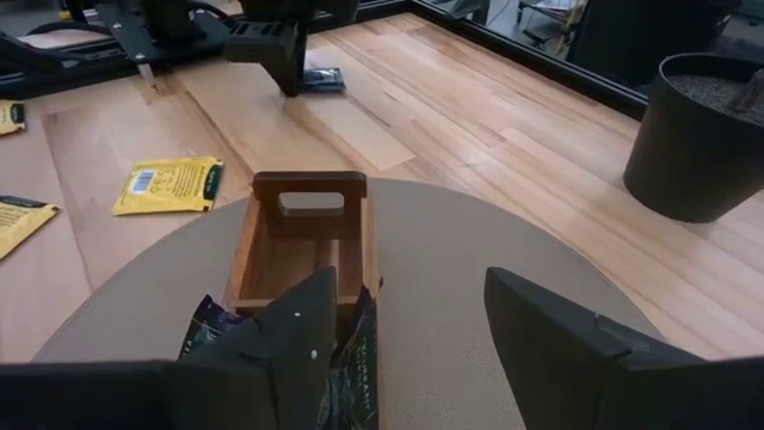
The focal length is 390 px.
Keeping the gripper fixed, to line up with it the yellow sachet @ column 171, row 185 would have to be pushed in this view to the right.
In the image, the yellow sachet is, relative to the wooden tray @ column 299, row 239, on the left.
